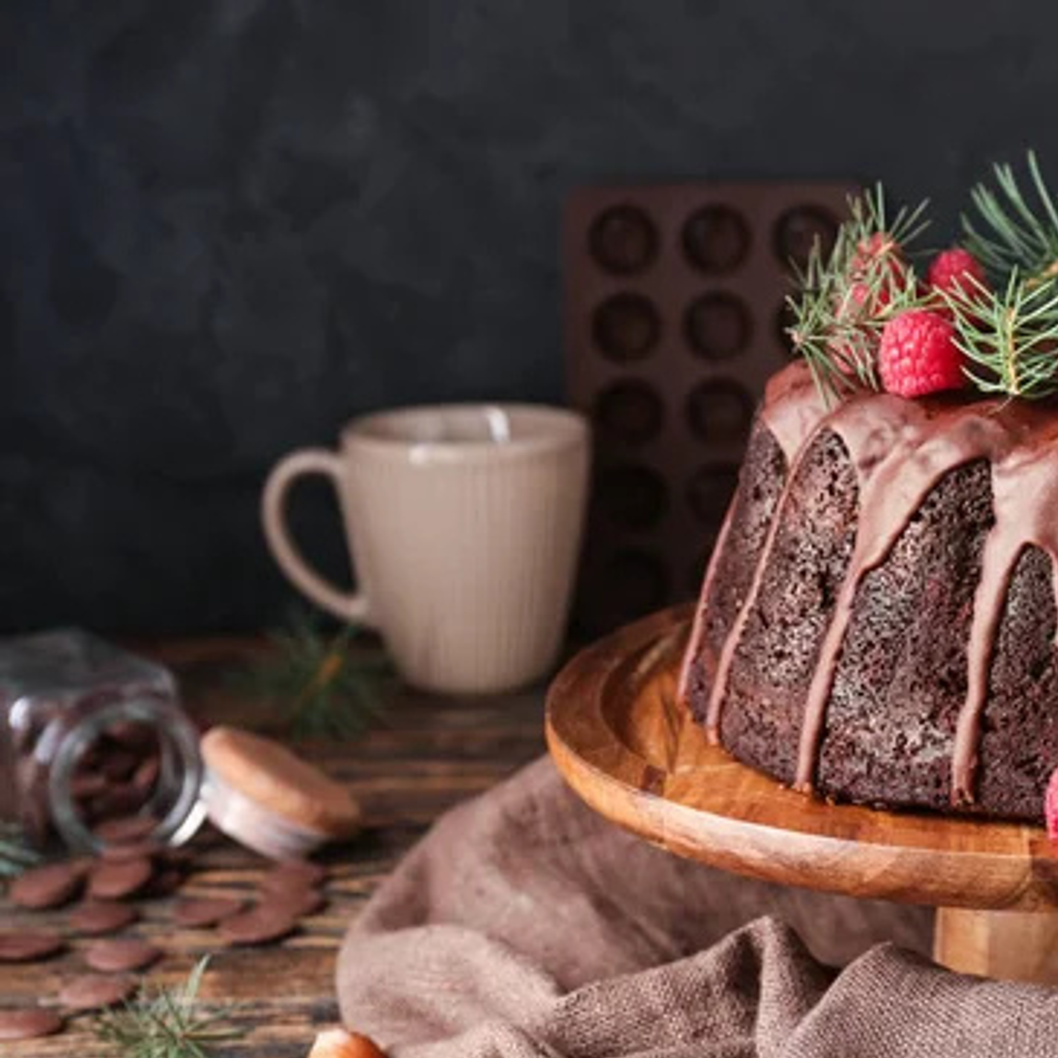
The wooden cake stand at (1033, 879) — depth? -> Roughly 83.6 cm from the viewpoint.
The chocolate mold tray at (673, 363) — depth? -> Roughly 130.6 cm from the viewpoint.
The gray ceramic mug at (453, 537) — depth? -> Roughly 123.7 cm from the viewpoint.
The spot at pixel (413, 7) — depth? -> Roughly 129.0 cm from the viewpoint.
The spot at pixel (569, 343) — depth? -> Roughly 130.7 cm from the viewpoint.
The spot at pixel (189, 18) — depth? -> Roughly 128.9 cm from the viewpoint.
